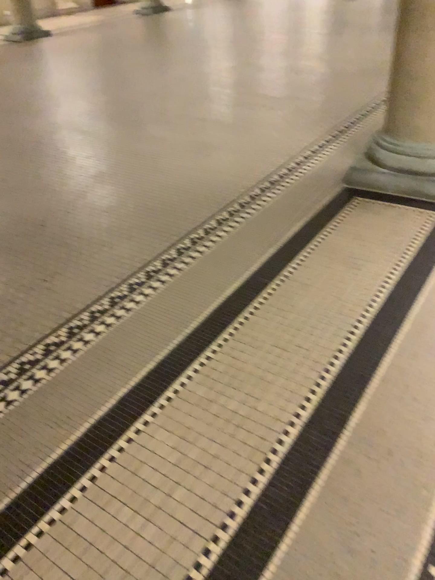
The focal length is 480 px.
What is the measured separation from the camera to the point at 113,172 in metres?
3.54

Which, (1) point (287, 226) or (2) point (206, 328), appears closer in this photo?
(2) point (206, 328)

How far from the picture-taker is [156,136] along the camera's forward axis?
4.18 metres

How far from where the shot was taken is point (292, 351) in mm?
1853

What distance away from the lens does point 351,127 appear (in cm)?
393

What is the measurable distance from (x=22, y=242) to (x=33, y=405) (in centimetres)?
130

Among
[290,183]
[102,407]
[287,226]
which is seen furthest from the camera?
[290,183]

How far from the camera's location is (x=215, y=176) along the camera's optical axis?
335 centimetres

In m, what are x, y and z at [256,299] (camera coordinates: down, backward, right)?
(0.07, -2.14, 0.18)

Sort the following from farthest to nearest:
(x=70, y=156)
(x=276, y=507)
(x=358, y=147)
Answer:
(x=70, y=156) → (x=358, y=147) → (x=276, y=507)

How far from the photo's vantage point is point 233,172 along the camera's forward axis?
3398 mm

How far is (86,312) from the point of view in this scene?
2.14 metres

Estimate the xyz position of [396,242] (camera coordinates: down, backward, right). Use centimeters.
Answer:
(-21, -246, 92)

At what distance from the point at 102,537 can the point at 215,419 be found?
1.61 feet

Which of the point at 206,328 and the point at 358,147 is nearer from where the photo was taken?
the point at 206,328

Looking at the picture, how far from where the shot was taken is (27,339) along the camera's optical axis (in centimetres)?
200

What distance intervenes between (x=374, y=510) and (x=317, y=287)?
3.46ft

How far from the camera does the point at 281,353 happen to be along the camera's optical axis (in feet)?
6.05

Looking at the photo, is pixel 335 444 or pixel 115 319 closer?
pixel 335 444

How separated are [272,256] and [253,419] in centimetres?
103

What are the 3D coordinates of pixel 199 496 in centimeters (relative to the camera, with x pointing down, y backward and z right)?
(61, -138, -5)

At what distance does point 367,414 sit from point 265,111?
3673 mm

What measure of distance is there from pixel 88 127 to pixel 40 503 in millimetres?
3860
